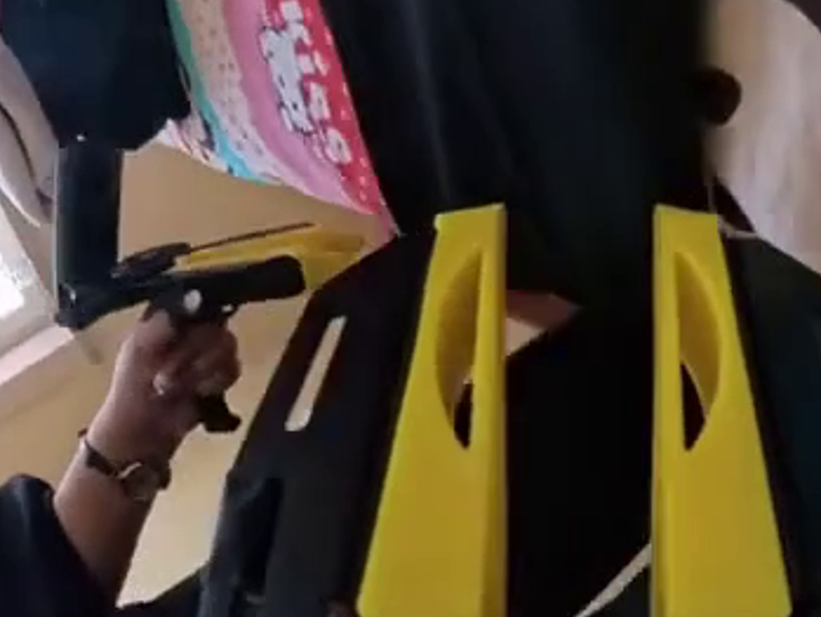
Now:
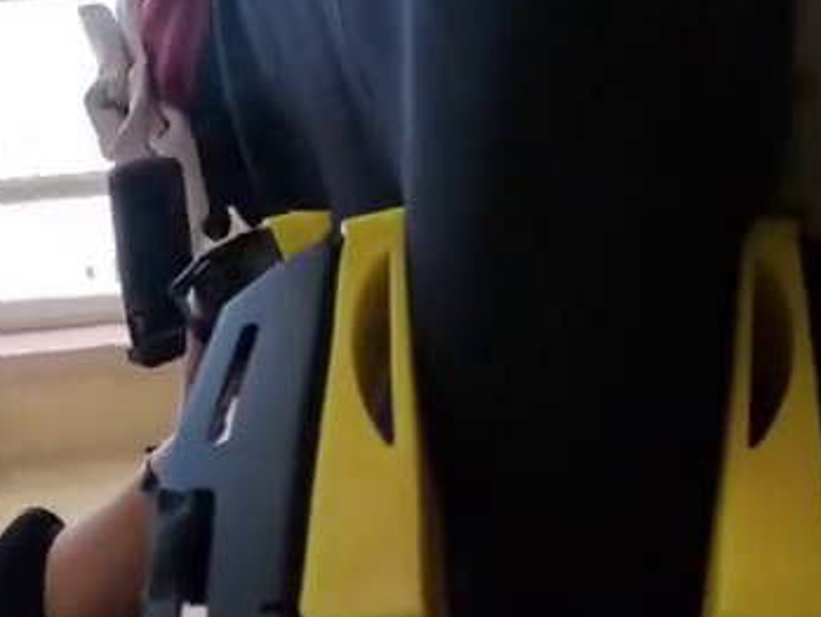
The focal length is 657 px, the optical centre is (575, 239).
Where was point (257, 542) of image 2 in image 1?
on the gripper
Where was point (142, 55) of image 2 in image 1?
out of view
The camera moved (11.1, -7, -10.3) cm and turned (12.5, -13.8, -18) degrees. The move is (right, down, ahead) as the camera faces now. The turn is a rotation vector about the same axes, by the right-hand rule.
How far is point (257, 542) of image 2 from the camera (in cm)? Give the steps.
Same point in image 1: it moves with the camera, so can't triangulate
Depth ≈ 6.5 cm
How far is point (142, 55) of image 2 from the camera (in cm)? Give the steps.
Same point in image 1: out of view, so can't triangulate
Depth ≈ 66.9 cm
